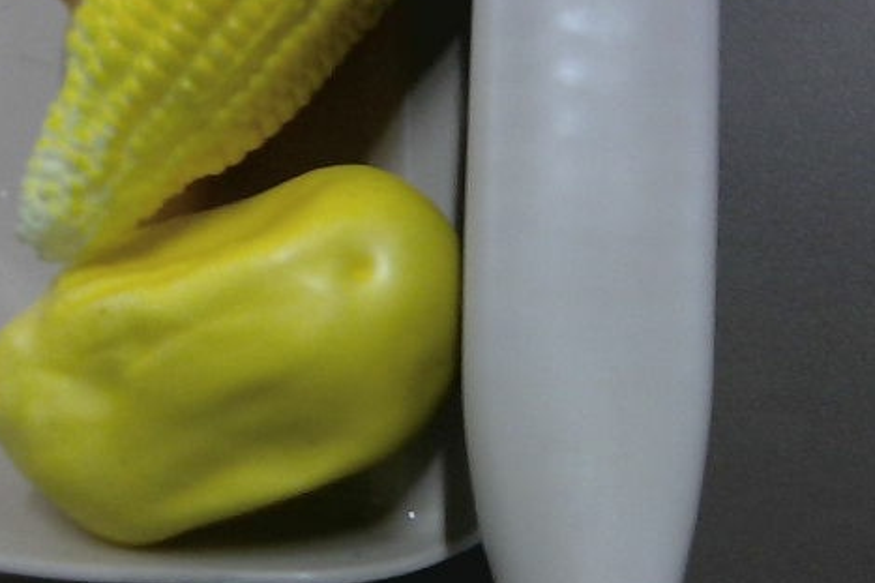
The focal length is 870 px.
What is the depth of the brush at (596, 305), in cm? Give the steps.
Actual span ≈ 3.8 cm
Edge pixels: (465, 303), (714, 307)
Span in the image = √((714 − 465)² + (307 − 303)²) = 249 px
Distance = focal length × actual span ÷ span in the image = 870 × 3.8 ÷ 249 = 13.3 cm
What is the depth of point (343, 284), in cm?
14.2
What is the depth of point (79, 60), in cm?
15.1
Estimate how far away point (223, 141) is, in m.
0.162
